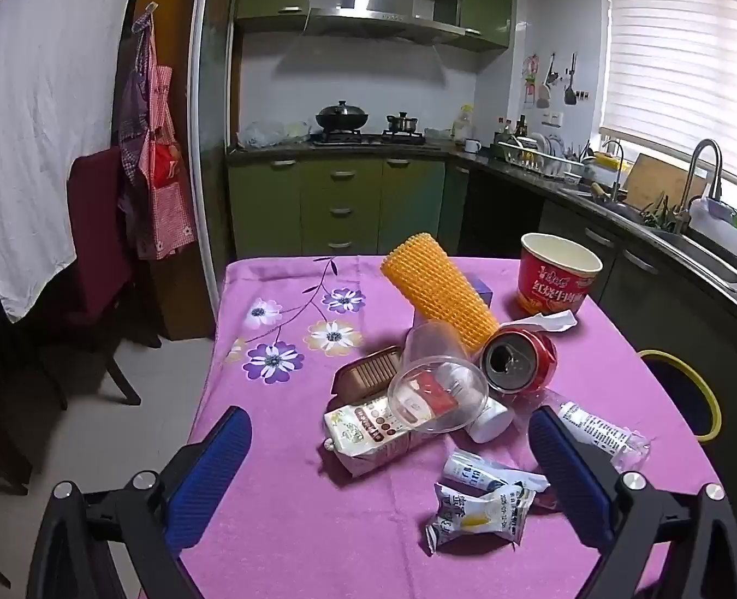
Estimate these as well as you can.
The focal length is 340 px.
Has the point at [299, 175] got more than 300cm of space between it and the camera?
No.
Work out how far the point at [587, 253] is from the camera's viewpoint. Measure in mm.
464mm.
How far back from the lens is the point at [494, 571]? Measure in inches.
7.0in.
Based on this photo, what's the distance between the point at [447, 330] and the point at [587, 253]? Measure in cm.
34.1cm.
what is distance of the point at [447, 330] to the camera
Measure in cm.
30.8cm.
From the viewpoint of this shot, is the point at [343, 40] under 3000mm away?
Yes.
